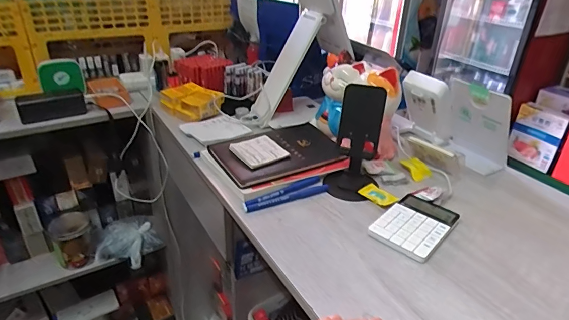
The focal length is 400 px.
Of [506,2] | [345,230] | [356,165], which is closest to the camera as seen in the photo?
[345,230]

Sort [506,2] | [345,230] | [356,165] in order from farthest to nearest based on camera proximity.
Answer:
[506,2], [356,165], [345,230]

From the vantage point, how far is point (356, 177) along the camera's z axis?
0.657m

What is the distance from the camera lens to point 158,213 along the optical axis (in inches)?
42.87

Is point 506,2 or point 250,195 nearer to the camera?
point 250,195

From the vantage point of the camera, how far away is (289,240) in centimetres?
54.0

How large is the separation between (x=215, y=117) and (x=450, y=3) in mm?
1886

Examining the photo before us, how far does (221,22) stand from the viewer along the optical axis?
1.048 m

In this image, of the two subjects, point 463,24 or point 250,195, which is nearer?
point 250,195

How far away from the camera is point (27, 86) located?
2.773 feet

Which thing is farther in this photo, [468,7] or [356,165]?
[468,7]

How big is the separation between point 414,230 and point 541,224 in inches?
7.74

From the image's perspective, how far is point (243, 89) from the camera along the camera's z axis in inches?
36.35

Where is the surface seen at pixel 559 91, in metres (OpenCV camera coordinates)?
(1.480, -0.370, 2.136)

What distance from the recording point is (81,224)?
1014 mm

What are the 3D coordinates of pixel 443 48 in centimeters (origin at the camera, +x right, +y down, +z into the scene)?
(92.9, -65.0, 231.5)

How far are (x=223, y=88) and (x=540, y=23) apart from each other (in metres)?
1.729

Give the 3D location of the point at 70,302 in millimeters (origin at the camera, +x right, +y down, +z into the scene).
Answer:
(-639, 425, 1187)

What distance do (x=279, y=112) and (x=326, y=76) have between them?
13.7 centimetres

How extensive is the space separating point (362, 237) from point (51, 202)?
2.811 ft

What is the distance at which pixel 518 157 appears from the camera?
7.057 ft

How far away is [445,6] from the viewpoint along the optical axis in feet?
7.242

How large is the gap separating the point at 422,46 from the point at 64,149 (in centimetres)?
208.3
